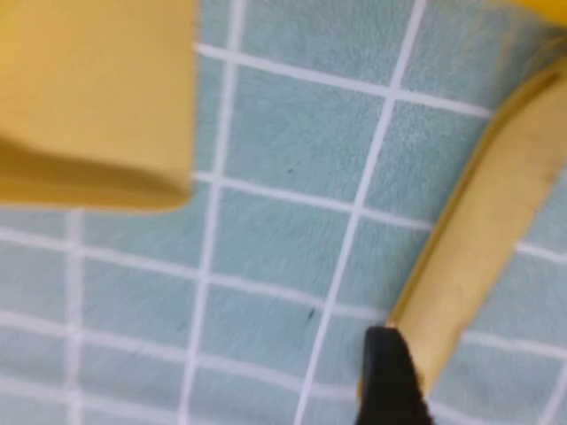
What's the depth of point (481, 324) in this frame? Use mm.
around 199 mm
Which one is less deep in the scene, point (448, 300) or point (249, 68)?
point (249, 68)
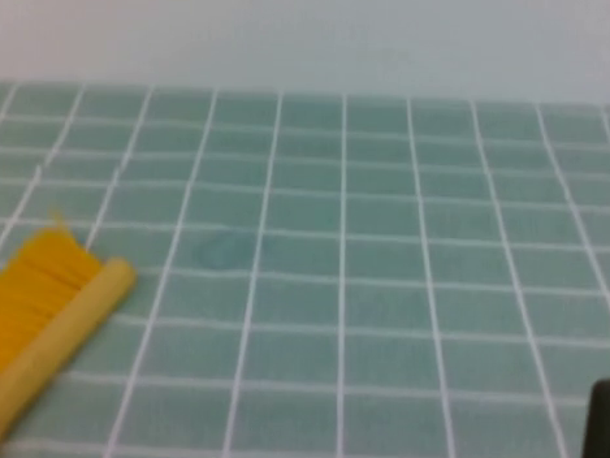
What's the depth of point (556, 325) in this frame? Use mm.
around 385 mm
Which one is less deep in the scene, point (94, 353) or point (364, 70)?
point (94, 353)
